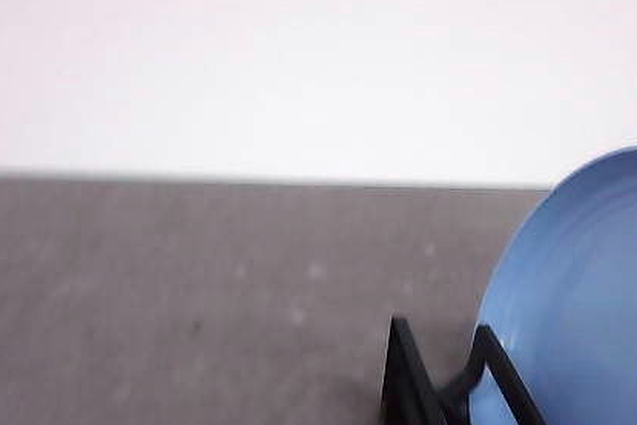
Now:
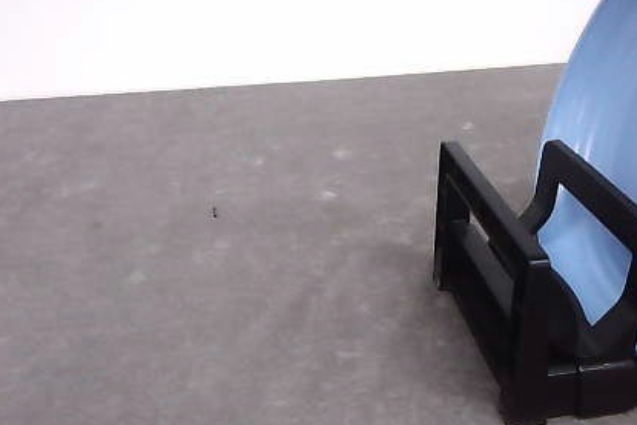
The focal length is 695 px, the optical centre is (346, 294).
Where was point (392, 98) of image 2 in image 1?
[368, 211]
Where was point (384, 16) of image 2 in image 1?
[368, 132]
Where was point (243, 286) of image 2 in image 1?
[214, 412]
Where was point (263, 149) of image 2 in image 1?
[246, 258]
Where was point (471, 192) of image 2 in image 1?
[409, 374]
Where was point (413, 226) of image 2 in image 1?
[368, 361]
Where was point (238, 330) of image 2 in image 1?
out of view
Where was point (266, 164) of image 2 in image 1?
[247, 276]
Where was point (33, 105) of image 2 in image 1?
[38, 183]
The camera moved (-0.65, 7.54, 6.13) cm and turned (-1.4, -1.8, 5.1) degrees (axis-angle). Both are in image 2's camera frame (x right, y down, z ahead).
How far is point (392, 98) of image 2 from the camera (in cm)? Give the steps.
Match in image 1: (368, 211)
Lens distortion: small
Without the rotation = (368, 211) rotated by (1.4, 1.8, -5.1) degrees = (382, 191)
Parallax in y = 191 - 98 = 93 px
Pixels from centre = 191 - 294 = -103 px
Depth = (focal length * move down - pixels from centre * move ahead) / parallax = (695 * 7.54 - (-103) * 6.13) / 93 = (5240.3 - (-631.39)) / 93 = 5871.69 / 93 = 63.1 cm
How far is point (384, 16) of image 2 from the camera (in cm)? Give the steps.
Match in image 1: (368, 132)
Lens distortion: small
Without the rotation = (368, 132) rotated by (1.4, 1.8, -5.1) degrees = (375, 112)
Parallax in y = 112 - 16 = 96 px
Pixels from centre = 112 - 294 = -182 px
Depth = (focal length * move down - pixels from centre * move ahead) / parallax = (695 * 7.54 - (-182) * 6.13) / 96 = (5240.3 - (-1115.66)) / 96 = 6355.96 / 96 = 66.2 cm
